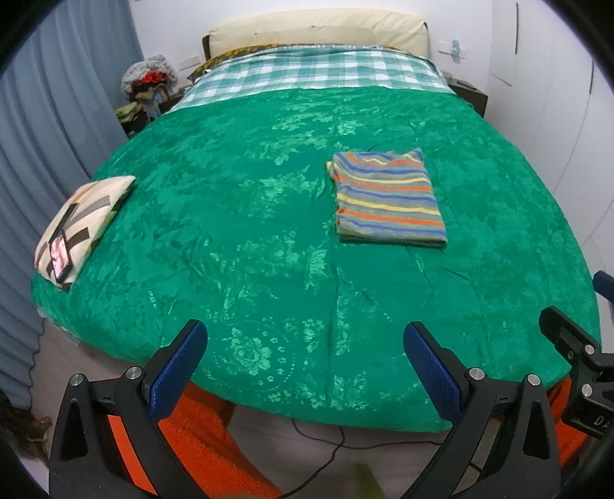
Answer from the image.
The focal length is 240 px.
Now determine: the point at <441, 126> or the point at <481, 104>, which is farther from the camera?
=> The more distant is the point at <481, 104>.
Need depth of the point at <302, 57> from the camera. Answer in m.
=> Around 1.17 meters.
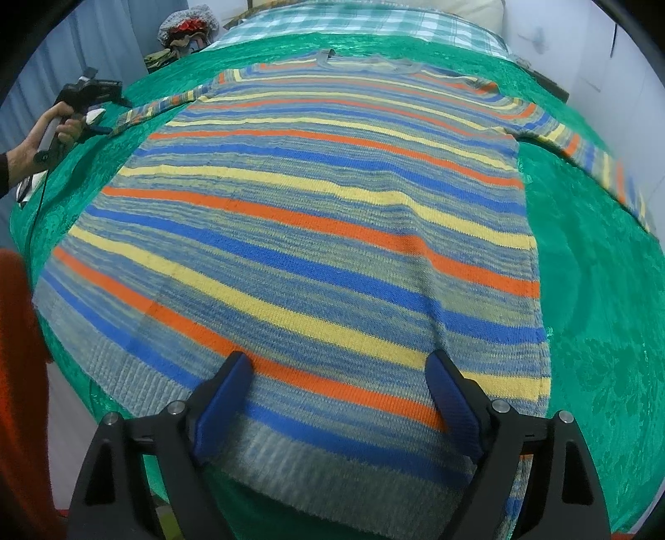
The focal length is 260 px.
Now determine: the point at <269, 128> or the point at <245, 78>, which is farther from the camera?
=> The more distant is the point at <245, 78>.
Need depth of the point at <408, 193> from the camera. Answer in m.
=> Around 0.14 meters.
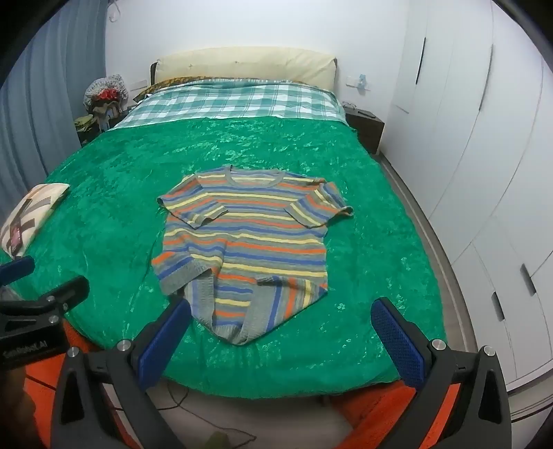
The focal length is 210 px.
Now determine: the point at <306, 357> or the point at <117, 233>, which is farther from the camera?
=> The more distant is the point at <117, 233>.
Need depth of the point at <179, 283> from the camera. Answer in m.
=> Around 0.35 meters.
